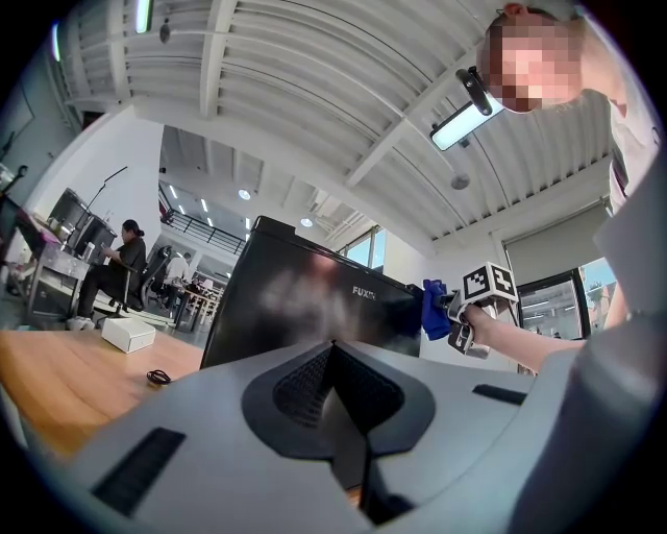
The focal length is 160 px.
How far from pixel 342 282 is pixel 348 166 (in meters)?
1.936

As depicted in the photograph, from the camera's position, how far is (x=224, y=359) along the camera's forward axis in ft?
0.508

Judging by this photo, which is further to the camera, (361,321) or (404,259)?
(404,259)

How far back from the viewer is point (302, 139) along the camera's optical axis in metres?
1.515

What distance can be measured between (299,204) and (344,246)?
8.229 feet

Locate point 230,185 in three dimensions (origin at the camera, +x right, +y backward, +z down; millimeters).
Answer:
(-3618, -4707, -2821)

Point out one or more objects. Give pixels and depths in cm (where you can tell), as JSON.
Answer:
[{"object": "small black cable", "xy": [159, 377]}, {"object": "fridge", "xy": [303, 304], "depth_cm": 22.0}, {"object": "cloth", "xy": [435, 310], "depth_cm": 33.6}]

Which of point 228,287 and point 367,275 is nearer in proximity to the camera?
point 228,287

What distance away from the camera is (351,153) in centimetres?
158.6

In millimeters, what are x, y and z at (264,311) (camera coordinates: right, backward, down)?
(-90, -194, 62)

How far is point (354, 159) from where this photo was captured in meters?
1.638

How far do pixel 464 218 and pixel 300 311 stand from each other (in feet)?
9.287

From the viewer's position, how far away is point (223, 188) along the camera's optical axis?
4.612m

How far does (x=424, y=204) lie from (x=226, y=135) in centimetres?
267.7

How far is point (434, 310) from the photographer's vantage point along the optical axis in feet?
1.108

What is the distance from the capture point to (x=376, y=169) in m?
1.709

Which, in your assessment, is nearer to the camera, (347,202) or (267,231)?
(267,231)

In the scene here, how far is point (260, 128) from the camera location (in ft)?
4.613
